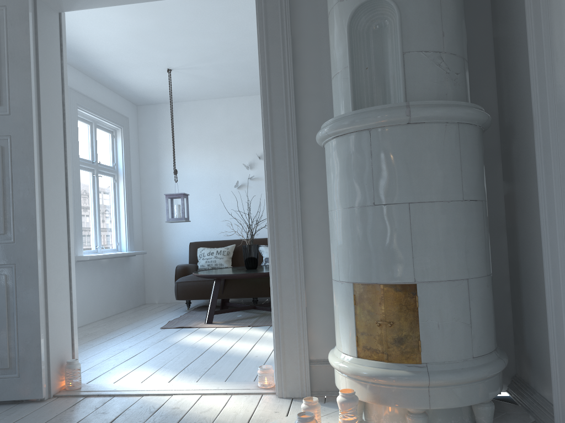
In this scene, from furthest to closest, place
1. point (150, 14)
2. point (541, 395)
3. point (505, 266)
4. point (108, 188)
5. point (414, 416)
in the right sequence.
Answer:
point (108, 188), point (150, 14), point (505, 266), point (541, 395), point (414, 416)

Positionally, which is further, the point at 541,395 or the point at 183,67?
the point at 183,67

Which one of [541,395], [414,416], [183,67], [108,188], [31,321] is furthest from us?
[108,188]

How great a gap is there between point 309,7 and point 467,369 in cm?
197

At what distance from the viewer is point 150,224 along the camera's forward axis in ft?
22.6

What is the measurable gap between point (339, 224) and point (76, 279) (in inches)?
155

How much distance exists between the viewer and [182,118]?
270 inches

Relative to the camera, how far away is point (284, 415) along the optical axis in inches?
90.7

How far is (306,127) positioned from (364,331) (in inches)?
45.5

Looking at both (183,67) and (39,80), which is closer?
(39,80)

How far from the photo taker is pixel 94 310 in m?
5.48

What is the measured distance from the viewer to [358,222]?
2.03m

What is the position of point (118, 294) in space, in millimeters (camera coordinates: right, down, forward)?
(-2038, 920, 6075)

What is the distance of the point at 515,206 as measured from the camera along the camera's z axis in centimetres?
233

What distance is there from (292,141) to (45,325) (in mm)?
1733

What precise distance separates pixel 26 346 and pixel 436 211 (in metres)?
2.28

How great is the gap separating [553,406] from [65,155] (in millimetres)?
2935

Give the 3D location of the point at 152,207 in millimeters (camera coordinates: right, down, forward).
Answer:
(-1829, -177, 6888)

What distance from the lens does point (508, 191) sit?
7.93 ft

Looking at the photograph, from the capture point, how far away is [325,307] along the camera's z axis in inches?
102

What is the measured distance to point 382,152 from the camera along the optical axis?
6.44 ft

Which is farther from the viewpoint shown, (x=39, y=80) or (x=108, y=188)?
(x=108, y=188)

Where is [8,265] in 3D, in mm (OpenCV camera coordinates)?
(-1516, 248, 2708)
